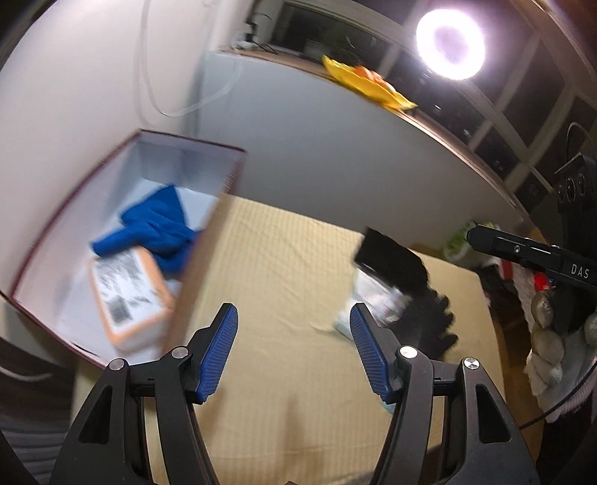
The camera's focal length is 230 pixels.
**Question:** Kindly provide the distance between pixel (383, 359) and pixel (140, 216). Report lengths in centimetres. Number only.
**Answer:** 31

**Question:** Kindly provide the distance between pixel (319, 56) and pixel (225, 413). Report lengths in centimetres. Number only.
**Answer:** 131

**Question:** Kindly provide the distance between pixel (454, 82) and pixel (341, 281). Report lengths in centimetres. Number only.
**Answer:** 155

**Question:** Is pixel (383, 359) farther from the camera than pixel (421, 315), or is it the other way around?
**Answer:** pixel (421, 315)

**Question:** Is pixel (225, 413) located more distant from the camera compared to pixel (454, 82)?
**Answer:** No.

